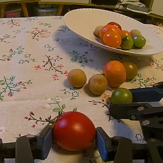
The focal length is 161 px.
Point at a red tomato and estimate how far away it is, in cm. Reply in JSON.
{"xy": [74, 130], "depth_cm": 13.1}
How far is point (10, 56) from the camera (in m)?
0.252
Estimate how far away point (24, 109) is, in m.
0.182
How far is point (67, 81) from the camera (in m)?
0.223
